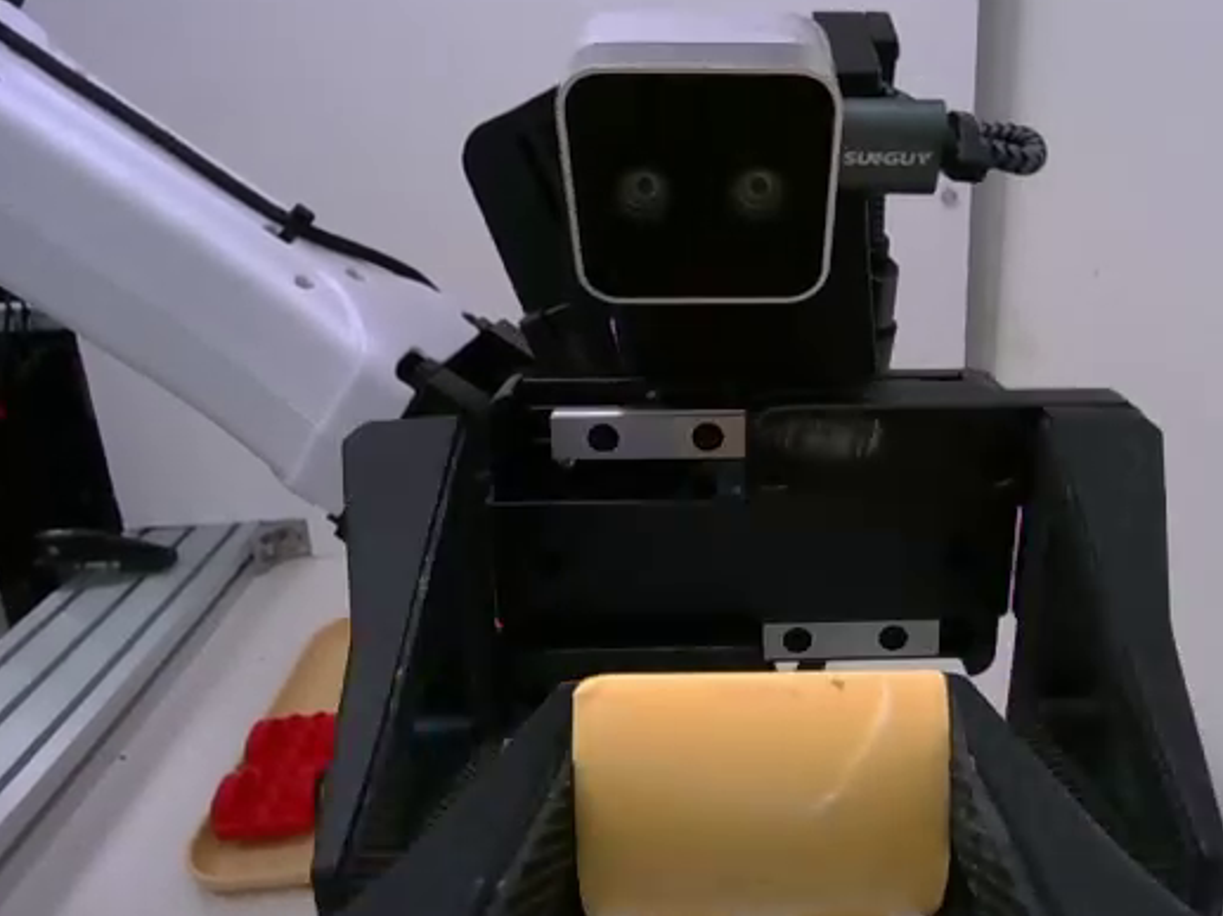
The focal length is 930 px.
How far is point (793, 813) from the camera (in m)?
0.076
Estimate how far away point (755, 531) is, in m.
0.172
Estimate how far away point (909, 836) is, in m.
0.076
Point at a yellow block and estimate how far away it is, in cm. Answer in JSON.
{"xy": [741, 796], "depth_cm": 7.7}
